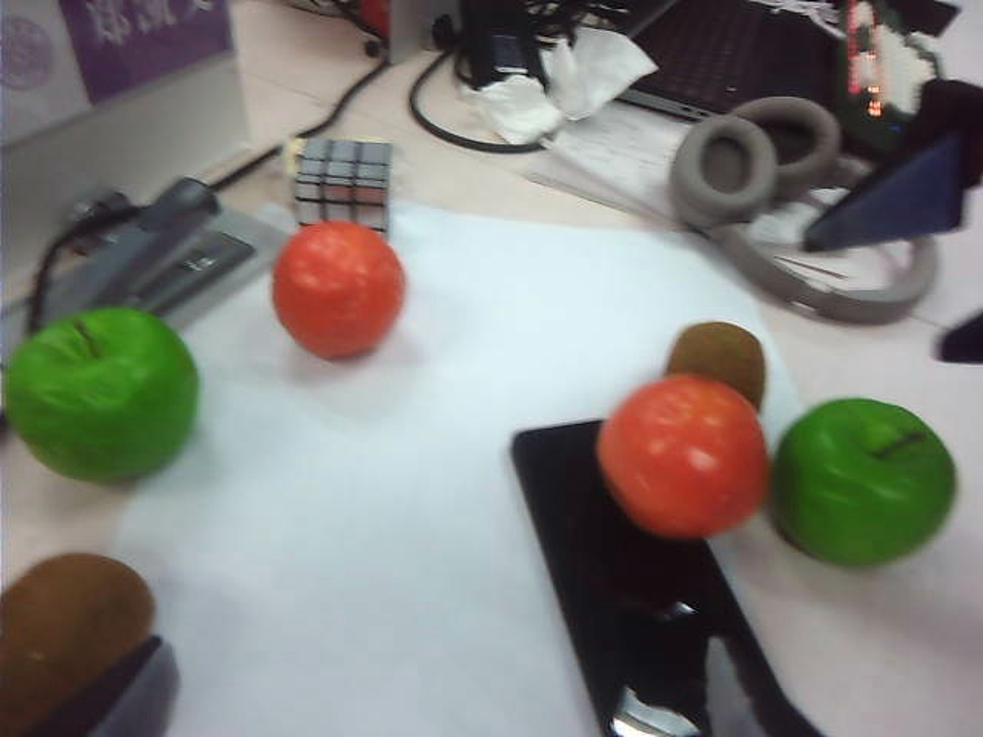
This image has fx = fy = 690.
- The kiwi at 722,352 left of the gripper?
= no
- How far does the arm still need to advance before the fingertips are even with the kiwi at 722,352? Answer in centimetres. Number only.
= 27.2
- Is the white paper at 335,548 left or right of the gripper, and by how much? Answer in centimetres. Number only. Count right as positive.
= -7.2
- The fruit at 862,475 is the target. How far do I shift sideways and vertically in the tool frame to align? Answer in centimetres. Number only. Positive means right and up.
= 16.8, -11.4
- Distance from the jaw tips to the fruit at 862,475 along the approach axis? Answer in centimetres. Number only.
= 18.9
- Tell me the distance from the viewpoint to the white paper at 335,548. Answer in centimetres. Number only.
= 33.0
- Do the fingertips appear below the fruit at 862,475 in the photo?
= yes
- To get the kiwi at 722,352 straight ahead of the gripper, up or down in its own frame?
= down
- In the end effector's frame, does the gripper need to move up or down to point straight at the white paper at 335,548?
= down
